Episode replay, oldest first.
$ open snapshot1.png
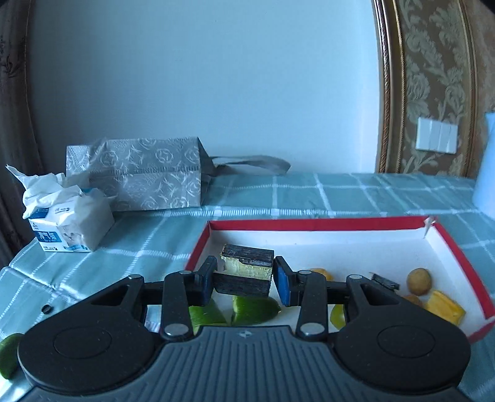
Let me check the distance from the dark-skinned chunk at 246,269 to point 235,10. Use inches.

It comes to 26.0 inches.

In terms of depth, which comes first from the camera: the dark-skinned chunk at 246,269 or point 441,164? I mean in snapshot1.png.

I'd say the dark-skinned chunk at 246,269.

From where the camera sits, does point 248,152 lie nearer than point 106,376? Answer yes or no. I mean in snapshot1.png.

No.

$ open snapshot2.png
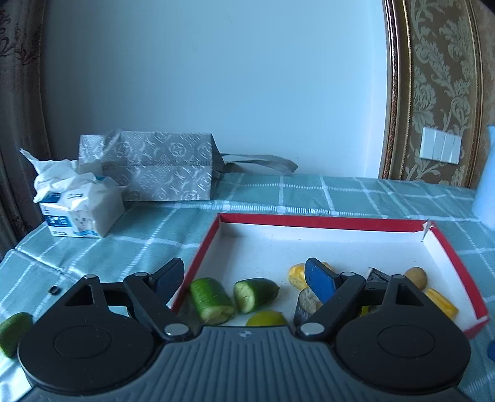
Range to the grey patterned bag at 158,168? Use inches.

15.7 inches or so.

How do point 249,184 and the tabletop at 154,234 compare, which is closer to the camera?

The tabletop at 154,234 is the nearer one.

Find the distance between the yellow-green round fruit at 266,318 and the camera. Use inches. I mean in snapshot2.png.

Estimated at 6.4 inches.

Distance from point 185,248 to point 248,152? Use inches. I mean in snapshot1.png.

Straight line: 16.8 inches.

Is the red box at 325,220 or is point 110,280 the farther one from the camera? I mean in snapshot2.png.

The red box at 325,220 is the farther one.

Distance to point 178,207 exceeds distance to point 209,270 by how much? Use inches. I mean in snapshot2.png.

5.5 inches, approximately.

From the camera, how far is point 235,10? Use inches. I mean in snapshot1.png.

It's 18.2 inches away.

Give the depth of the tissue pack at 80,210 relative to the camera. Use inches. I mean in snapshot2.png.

11.1 inches.

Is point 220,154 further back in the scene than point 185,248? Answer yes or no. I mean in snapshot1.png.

Yes.

